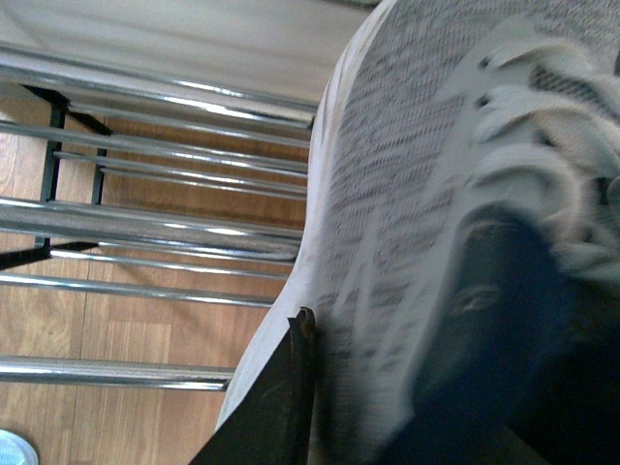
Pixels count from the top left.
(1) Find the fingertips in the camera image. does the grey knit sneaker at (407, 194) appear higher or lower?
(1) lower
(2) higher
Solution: 2
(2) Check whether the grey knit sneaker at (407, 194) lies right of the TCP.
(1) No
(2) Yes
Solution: 2
